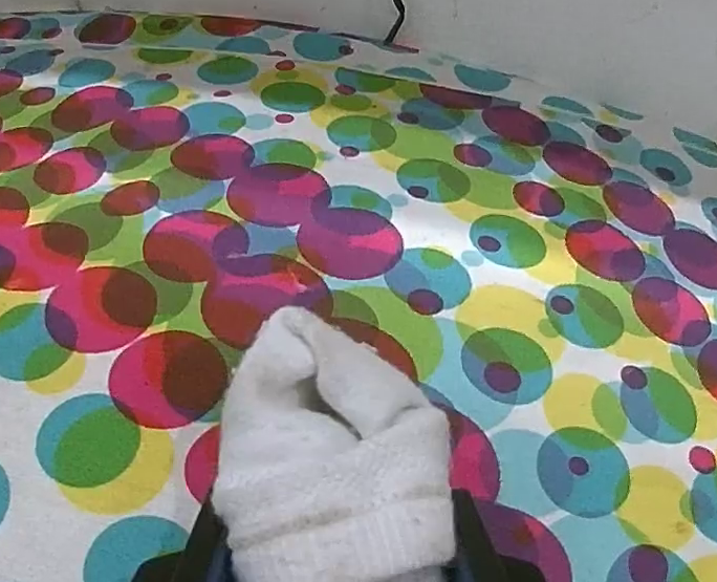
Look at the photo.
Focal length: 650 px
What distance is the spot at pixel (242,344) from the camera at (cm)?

Depth: 15.7cm.

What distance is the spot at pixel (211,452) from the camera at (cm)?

Depth: 13.5cm.

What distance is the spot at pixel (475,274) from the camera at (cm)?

Depth: 18.4cm.

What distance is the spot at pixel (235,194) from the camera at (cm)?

Depth: 19.6cm.

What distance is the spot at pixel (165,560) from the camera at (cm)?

Depth: 9.0cm.

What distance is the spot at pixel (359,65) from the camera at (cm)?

Depth: 26.2cm.

